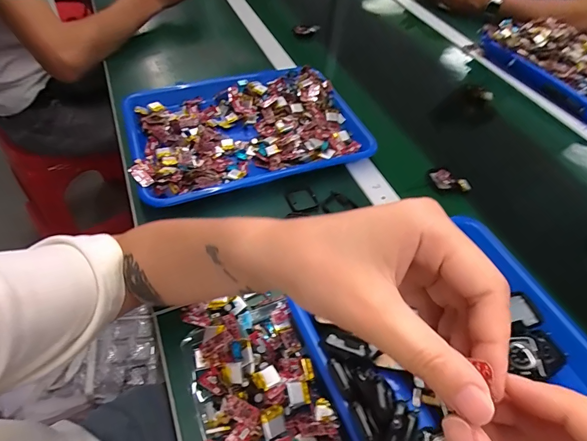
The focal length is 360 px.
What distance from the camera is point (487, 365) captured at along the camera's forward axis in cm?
13.7

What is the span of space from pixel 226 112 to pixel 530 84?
24.33 inches

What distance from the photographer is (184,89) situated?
0.61 meters

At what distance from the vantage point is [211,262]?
8.64 inches

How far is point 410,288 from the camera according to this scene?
185mm

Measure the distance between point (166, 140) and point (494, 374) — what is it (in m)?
0.50

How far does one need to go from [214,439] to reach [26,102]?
97.1cm

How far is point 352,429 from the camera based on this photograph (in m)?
0.28

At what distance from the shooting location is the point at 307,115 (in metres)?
0.57

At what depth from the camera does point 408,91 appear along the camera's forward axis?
4.810ft

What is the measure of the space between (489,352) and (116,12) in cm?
98.9

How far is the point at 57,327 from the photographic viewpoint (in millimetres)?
247

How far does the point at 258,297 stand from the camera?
389 mm

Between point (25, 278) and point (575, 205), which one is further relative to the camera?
point (575, 205)

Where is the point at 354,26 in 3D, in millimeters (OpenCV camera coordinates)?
(220, -703, 1317)

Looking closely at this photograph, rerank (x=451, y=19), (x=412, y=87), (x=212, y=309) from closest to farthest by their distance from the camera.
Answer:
(x=212, y=309), (x=451, y=19), (x=412, y=87)

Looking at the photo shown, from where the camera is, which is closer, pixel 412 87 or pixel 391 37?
pixel 391 37

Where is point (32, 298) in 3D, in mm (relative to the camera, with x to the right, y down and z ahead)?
(-176, 53, 245)

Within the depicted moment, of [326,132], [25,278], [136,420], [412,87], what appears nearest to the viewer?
[25,278]

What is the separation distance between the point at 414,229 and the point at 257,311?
10.17 inches

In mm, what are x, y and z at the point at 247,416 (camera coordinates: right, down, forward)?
(-36, 154, 287)

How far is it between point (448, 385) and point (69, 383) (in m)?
0.91

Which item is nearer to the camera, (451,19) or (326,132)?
(326,132)
